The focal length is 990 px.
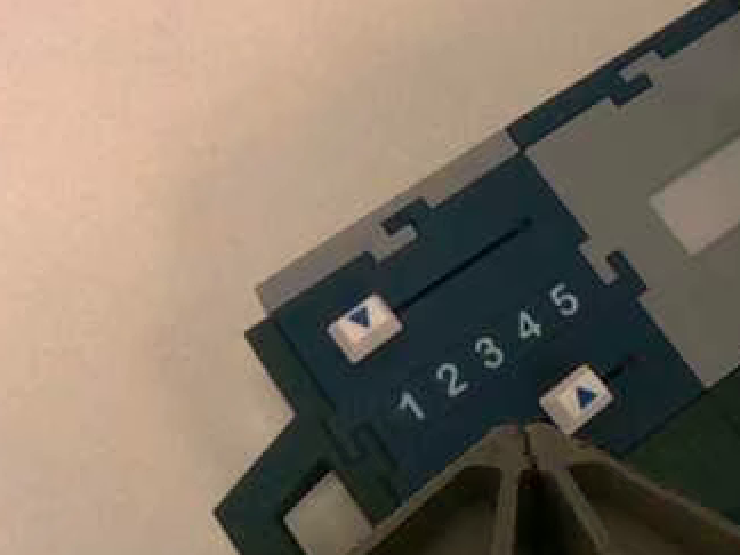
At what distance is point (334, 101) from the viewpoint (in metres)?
0.43

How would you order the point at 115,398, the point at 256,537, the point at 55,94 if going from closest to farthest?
the point at 256,537 < the point at 115,398 < the point at 55,94

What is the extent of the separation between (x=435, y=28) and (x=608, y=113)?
0.414ft

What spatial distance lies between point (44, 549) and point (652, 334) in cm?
24.1

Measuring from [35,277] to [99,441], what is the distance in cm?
7.3

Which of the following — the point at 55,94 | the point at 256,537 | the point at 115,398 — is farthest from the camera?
the point at 55,94

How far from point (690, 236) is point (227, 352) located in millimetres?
187

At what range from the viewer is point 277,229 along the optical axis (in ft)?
1.37

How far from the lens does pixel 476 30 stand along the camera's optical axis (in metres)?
0.44

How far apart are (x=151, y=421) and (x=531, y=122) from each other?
0.616ft

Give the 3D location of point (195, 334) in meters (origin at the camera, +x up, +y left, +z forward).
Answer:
(-0.023, 0.069, 0.406)

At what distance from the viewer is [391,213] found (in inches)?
12.97

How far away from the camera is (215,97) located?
433mm

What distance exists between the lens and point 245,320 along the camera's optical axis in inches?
16.01

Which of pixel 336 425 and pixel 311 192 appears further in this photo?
pixel 311 192

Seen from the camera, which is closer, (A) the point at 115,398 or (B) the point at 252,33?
(A) the point at 115,398

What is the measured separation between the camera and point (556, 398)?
0.30 metres

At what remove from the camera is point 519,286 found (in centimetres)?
32.1

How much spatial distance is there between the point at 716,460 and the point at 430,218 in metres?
0.12

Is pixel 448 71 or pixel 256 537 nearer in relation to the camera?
pixel 256 537

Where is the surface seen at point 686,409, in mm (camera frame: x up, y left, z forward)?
(-42, -101, 308)

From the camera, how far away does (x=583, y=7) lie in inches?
17.41

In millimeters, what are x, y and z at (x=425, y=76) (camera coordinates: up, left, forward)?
(88, -25, 434)
